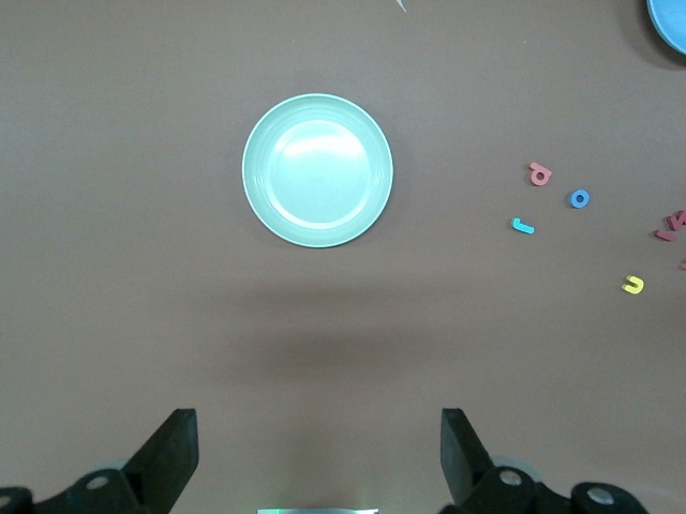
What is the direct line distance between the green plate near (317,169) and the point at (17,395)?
56.0 centimetres

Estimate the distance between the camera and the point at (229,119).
55.3 centimetres

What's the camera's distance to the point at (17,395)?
61.7 centimetres

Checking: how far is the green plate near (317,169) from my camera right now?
56.1 centimetres

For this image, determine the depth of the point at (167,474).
12.5 centimetres

